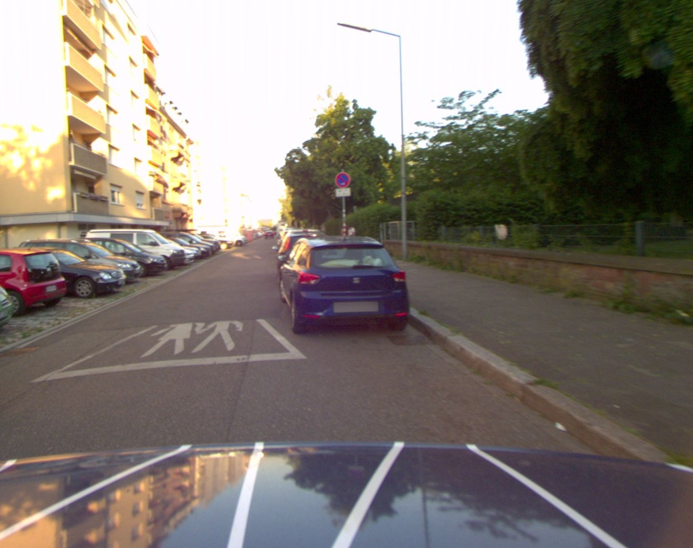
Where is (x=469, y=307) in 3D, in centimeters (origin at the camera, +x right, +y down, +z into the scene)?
(208, 56, 818)

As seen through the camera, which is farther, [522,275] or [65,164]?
[65,164]

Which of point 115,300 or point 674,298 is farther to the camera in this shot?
point 115,300

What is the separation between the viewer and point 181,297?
1094 centimetres

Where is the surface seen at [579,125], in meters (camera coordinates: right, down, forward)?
(3.14, -2.10, 6.42)

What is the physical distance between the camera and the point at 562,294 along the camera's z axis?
26.8ft

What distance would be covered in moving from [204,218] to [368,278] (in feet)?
169

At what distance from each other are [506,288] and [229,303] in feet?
20.2

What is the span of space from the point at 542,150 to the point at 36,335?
9.86 meters

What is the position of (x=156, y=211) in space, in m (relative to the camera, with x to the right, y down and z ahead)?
(-17.07, -5.45, 33.97)

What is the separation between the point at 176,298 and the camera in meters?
10.8

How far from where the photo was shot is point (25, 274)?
26.0 feet

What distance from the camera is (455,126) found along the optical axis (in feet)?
58.9

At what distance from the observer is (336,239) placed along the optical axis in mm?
35539

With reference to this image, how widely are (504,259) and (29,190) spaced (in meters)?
22.4

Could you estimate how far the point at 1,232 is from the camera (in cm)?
1858

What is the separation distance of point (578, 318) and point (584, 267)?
3.35ft

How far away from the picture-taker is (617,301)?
704 centimetres

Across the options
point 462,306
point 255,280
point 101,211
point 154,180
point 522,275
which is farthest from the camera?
point 154,180

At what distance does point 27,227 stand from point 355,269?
21.0 m

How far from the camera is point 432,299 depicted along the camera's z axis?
30.0 ft

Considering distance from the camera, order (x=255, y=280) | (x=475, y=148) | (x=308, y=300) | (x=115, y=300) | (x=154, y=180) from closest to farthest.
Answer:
(x=308, y=300)
(x=115, y=300)
(x=255, y=280)
(x=475, y=148)
(x=154, y=180)

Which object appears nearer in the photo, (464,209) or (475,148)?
(464,209)
